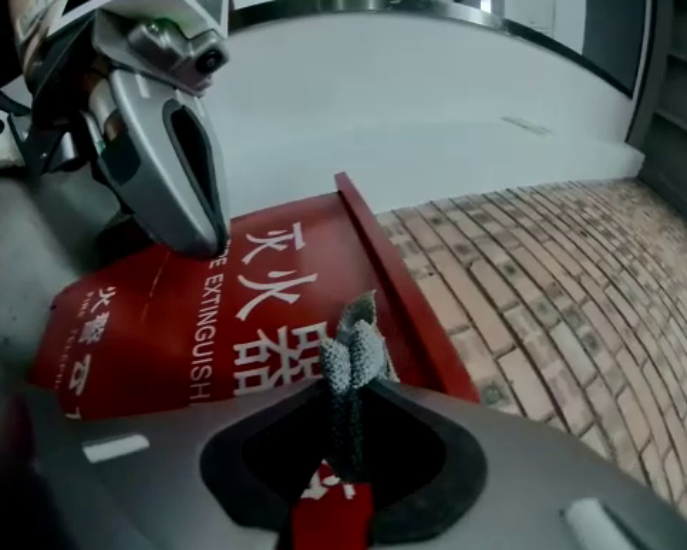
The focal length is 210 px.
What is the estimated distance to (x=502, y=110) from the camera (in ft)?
1.58

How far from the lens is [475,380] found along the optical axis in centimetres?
26.3

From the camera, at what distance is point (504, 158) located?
0.54 m

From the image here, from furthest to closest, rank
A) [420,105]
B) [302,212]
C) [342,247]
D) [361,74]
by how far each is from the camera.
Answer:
[420,105]
[361,74]
[302,212]
[342,247]

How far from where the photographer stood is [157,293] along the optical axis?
0.19 meters

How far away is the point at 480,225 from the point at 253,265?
0.52 m

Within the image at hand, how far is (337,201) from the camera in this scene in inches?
9.52

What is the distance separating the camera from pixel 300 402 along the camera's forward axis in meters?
0.08

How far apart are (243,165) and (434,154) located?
0.49 meters

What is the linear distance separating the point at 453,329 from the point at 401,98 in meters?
0.55

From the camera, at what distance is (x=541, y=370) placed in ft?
0.80

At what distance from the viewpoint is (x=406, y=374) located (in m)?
0.11

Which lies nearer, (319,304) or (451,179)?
(319,304)

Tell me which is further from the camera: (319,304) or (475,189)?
(475,189)

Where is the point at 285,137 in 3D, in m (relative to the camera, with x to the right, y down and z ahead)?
(-0.138, -0.321, 0.443)

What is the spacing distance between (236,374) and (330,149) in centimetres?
48.8

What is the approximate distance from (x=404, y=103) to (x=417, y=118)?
0.05 meters

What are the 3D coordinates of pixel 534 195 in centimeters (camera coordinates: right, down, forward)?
(62.5, -26.3, 53.7)

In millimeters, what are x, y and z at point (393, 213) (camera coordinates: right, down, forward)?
(130, -160, 541)

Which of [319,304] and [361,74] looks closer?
[319,304]

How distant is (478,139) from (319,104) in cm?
46.4

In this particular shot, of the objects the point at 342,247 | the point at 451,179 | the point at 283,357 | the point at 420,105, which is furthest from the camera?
the point at 451,179

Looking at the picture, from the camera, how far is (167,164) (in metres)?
0.08
